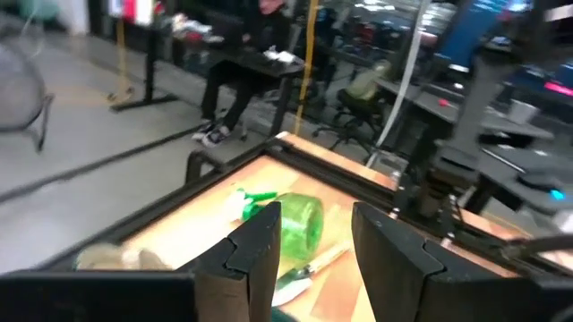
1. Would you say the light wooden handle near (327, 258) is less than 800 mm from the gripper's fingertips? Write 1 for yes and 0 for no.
1
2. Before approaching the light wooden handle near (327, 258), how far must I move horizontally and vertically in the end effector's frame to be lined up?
45 mm to the right, then 220 mm down
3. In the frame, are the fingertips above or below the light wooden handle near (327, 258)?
above
